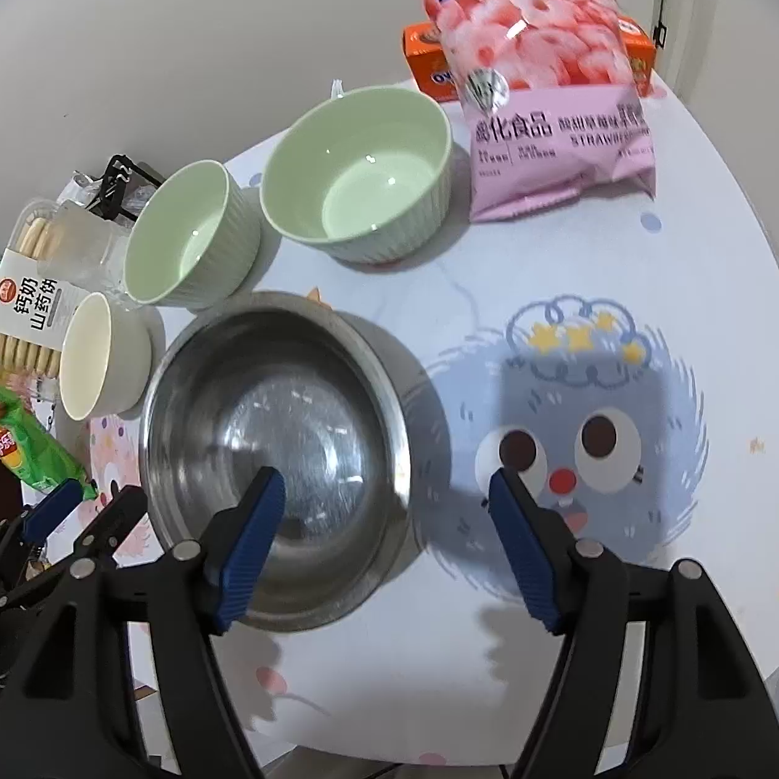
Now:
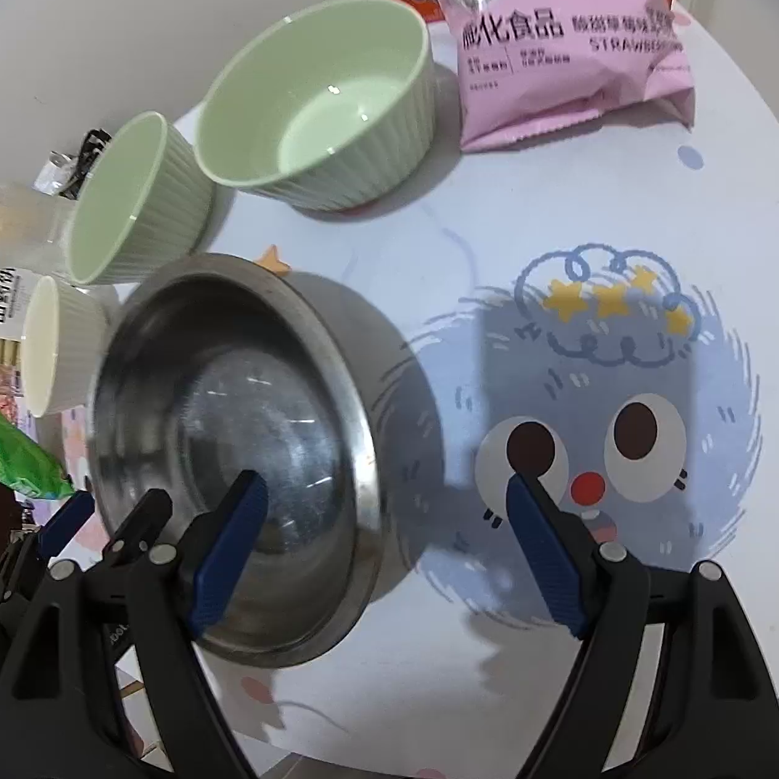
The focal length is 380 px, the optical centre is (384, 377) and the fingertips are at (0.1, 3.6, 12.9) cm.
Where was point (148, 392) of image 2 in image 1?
[199, 403]
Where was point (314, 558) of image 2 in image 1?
[342, 542]
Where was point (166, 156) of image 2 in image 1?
[229, 202]
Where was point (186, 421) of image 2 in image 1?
[230, 430]
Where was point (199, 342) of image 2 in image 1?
[251, 362]
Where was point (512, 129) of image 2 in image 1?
[509, 205]
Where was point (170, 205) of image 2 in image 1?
[227, 244]
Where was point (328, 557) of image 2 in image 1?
[355, 539]
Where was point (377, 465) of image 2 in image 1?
[410, 465]
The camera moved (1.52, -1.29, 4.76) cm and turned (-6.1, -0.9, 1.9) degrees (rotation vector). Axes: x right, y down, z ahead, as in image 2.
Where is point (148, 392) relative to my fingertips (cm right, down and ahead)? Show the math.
In image 1: (199, 403)
Lens distortion: too large to triangulate
Depth ≈ 18.4 cm
Right of the camera ≈ -13.3 cm
Down from the camera ≈ 0.8 cm
From the fingertips = (right, down, depth) - fingertips = (-13.3, 0.8, 18.4) - (0.1, 3.6, 12.9) = (-13.4, -2.8, 5.5) cm
Would closing now pinch that exact spot? no
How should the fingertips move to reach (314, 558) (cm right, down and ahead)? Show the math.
In image 1: (342, 542)
Lens distortion: noticeable, but triangulation still works here
Without the rotation = (342, 542) rotated by (6.1, 0.9, -1.9) degrees = (354, 497)
Parallax in y = 497 - 558 = -61 px
Pixels from centre = 497 - 377 = 120 px
Depth = (focal length × move down - pixels from centre × move ahead) / parallax = (380 × (-1.29) - 120 × 4.76) / (-61) = (-490.2 - 571.2) / (-61) = -1061.4 / (-61) = 17.4 cm
Right of the camera ≈ -3.5 cm
Down from the camera ≈ 9.1 cm
From the fingertips = (right, down, depth) - fingertips = (-3.5, 9.1, 17.4) - (0.1, 3.6, 12.9) = (-3.6, 5.5, 4.5) cm
Would closing now pinch that exact spot? no
